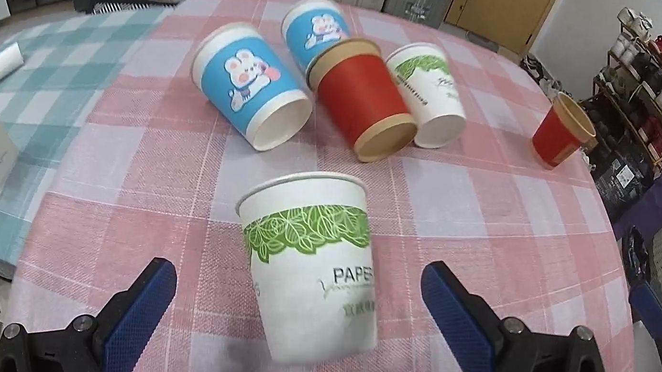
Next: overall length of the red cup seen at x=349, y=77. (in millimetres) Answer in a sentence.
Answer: It measures roughly 101 mm.
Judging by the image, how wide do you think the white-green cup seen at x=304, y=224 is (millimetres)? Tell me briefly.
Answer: 57 mm or so.
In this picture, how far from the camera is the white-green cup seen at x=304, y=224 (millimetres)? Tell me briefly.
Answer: Roughly 127 mm from the viewpoint.
